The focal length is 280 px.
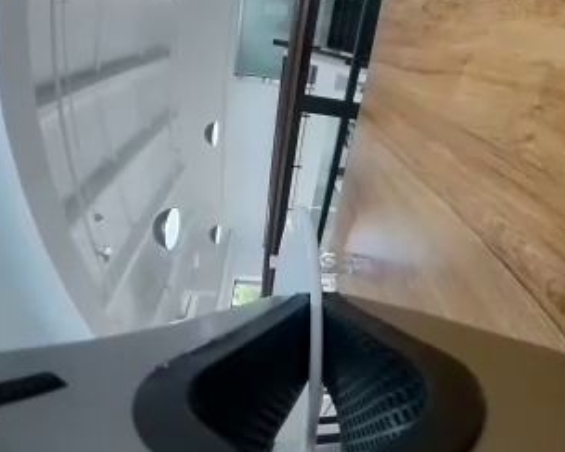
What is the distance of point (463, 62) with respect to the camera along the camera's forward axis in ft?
0.99

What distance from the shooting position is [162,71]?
190.23 inches

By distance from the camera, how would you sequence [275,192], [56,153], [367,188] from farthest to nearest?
[56,153], [275,192], [367,188]

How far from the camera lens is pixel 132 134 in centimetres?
469.5

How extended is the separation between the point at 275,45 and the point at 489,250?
6264 mm

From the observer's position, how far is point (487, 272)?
28.6 cm

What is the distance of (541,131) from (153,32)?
19.179 ft

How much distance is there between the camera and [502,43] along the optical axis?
224 mm

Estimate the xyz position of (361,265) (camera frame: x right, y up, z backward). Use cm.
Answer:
(20.2, -10.5, -71.8)

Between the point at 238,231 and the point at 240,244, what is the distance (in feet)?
1.38

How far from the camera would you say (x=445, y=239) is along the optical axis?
14.74 inches

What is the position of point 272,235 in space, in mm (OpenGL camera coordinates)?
(-45, -41, -1239)

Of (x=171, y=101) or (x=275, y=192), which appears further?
(x=171, y=101)

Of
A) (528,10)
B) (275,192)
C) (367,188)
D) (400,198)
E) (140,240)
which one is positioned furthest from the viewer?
(140,240)

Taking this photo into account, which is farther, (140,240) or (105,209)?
(140,240)

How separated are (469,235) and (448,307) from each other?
0.11 metres

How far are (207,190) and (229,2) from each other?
4216 millimetres

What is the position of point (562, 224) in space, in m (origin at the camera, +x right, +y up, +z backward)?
(0.247, -0.013, -0.183)

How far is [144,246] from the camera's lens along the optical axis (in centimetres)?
509.0

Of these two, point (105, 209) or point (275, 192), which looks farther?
point (105, 209)

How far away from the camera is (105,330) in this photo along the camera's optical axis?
2.02 meters

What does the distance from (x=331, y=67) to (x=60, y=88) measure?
4.09 metres

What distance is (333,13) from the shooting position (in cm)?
426.4
